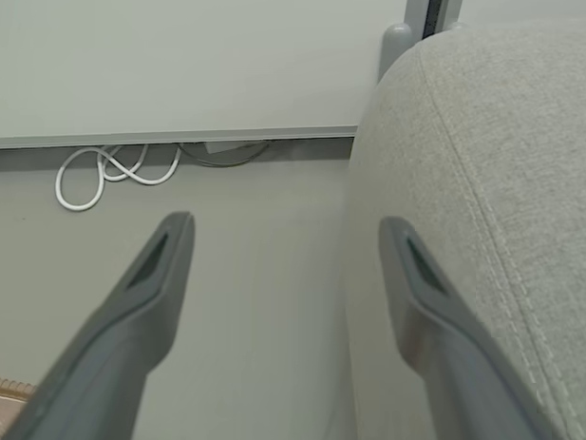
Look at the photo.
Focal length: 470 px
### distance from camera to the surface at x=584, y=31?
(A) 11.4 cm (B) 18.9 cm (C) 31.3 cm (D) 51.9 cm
(C)

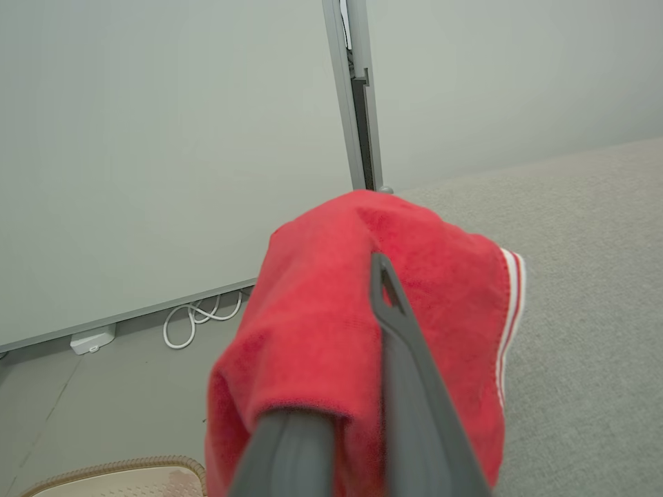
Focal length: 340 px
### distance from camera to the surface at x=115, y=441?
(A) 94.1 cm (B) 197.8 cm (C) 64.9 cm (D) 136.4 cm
(C)

